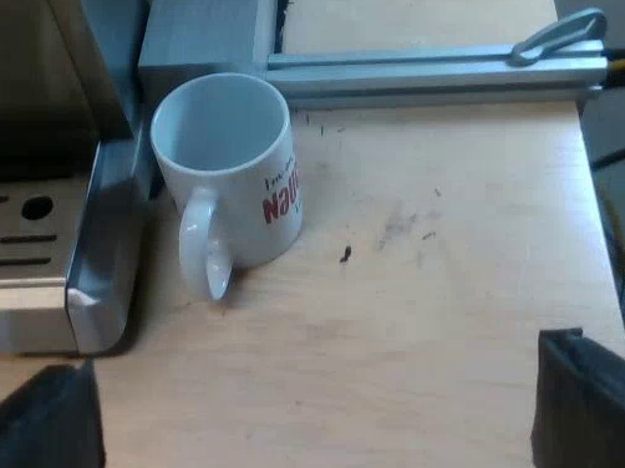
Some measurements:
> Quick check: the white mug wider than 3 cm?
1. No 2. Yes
2
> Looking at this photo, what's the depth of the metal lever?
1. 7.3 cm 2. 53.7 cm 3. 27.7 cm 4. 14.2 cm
2
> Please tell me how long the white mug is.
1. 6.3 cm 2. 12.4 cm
2
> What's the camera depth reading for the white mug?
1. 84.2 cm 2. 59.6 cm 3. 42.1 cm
3
